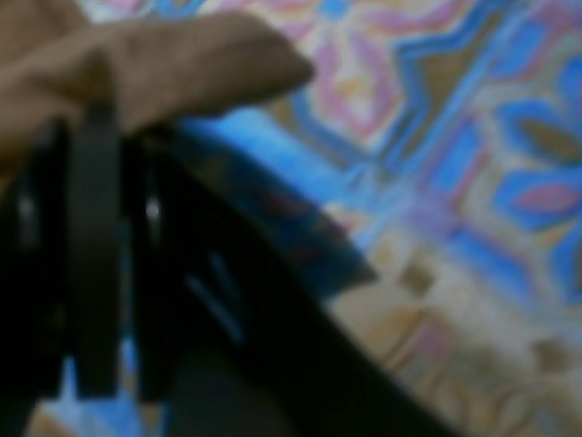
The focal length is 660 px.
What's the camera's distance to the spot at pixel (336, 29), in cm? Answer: 19.4
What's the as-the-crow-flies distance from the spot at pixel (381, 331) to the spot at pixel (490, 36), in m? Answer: 0.089
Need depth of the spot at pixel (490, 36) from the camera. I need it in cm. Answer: 20.1
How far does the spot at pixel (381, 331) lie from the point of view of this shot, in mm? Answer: 170
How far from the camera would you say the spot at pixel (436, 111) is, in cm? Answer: 19.1
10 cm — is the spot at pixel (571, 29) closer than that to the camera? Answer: nope
